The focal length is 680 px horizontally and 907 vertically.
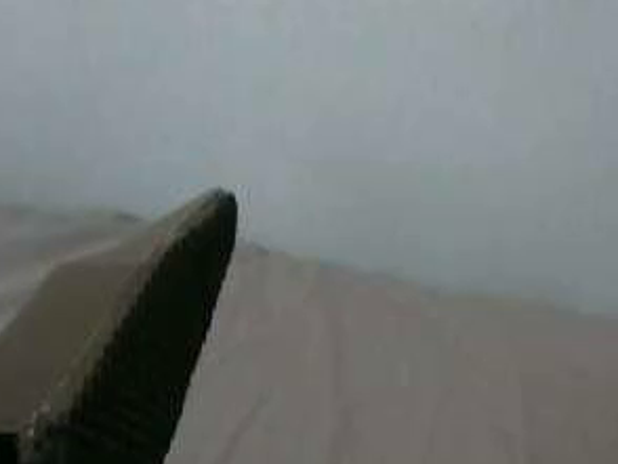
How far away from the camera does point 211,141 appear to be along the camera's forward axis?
23.26 inches

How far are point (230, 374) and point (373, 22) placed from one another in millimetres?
216

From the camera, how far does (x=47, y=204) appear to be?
2.207ft

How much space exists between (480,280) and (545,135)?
10.8 cm

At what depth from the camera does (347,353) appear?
48.9cm

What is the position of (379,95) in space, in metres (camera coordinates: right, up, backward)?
(0.056, 0.079, -0.525)

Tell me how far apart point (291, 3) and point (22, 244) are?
277mm

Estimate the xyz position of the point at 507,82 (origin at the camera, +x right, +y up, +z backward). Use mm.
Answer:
(147, 83, -485)

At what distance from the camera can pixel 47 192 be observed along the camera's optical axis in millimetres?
667

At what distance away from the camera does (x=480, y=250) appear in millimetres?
537

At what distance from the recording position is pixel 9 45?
62.7 centimetres

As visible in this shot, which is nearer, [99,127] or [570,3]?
[570,3]

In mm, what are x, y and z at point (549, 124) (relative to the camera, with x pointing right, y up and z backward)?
(179, 60, -484)

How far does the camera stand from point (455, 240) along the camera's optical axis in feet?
1.78

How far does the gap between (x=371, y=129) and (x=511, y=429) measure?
20.8 centimetres

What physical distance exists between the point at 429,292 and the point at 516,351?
86mm

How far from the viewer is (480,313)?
52.4 cm

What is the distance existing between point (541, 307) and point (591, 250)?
53 mm

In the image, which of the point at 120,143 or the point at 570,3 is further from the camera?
the point at 120,143

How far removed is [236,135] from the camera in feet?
1.90
